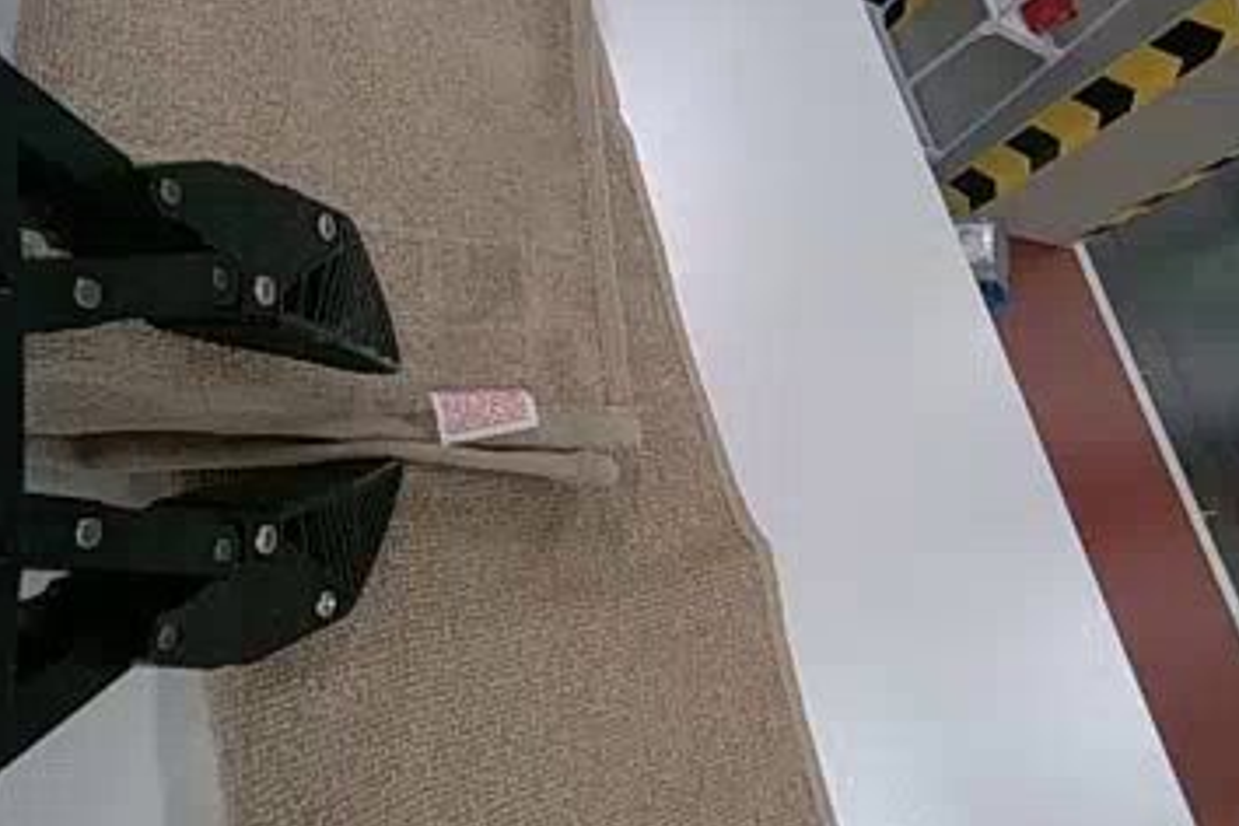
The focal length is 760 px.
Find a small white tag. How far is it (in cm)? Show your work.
Position in the image: (481, 414)
Opposite edges: (440, 418), (534, 409)
Size in the image = √((534 − 440)² + (418 − 409)²) = 94 px
Actual size ≈ 3.2 cm
Distance from the camera = focal length × actual size ÷ size in the image = 760 × 3.2 ÷ 94 = 25.9 cm
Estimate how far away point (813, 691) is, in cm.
28.3
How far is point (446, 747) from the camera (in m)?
0.212
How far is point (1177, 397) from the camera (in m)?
2.885
